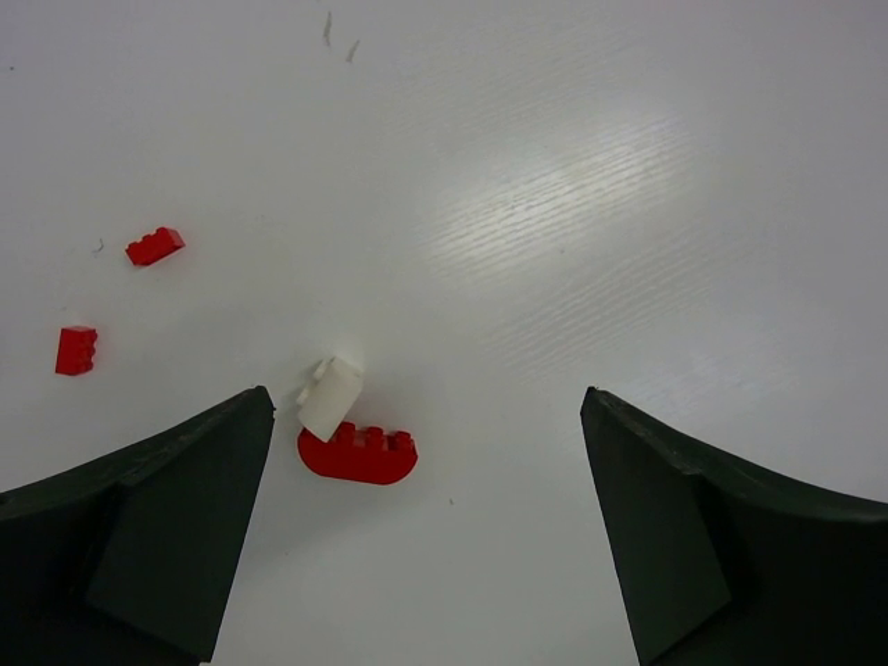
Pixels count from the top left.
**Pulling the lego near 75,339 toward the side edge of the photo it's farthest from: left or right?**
right

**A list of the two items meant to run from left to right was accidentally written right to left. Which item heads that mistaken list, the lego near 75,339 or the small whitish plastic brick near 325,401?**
the small whitish plastic brick

